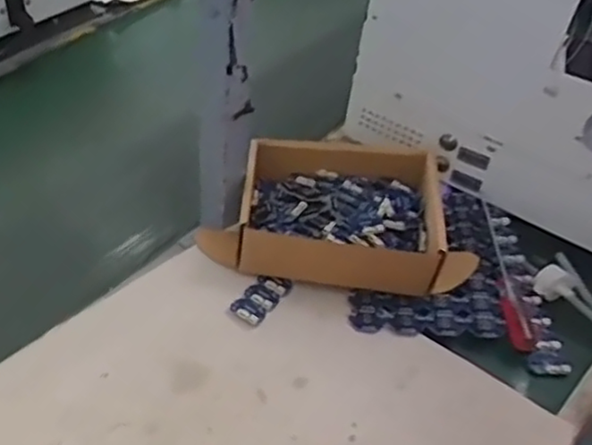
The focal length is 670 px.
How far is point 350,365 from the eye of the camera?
0.530 meters

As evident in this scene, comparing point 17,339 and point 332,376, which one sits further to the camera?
point 17,339

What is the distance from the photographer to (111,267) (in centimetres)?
83.0

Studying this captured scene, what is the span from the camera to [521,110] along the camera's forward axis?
24.63 inches

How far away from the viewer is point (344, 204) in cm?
61.6

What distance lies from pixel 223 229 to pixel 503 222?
0.837 ft

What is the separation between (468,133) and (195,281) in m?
0.289

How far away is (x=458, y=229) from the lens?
655mm

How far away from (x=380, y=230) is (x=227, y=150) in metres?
0.147

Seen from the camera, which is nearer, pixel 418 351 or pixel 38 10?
pixel 418 351

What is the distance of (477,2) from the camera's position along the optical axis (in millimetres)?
600

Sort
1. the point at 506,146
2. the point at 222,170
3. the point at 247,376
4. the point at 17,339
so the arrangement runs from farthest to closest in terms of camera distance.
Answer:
the point at 17,339 > the point at 506,146 > the point at 222,170 > the point at 247,376

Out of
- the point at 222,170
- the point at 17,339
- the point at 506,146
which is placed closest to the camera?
the point at 222,170

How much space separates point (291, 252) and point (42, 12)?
0.556m

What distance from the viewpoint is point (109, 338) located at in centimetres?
50.7

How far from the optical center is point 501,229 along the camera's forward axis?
0.652 metres

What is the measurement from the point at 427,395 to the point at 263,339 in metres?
0.128

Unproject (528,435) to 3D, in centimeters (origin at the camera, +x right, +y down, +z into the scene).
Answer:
(15.7, 14.9, 49.5)

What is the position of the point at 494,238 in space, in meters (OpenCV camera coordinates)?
(0.170, 0.017, 0.639)

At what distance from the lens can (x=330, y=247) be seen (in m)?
0.559

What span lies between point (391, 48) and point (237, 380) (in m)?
0.345

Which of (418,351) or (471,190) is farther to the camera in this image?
(471,190)

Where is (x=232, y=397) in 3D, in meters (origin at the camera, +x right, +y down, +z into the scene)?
(-0.048, 0.134, 0.499)
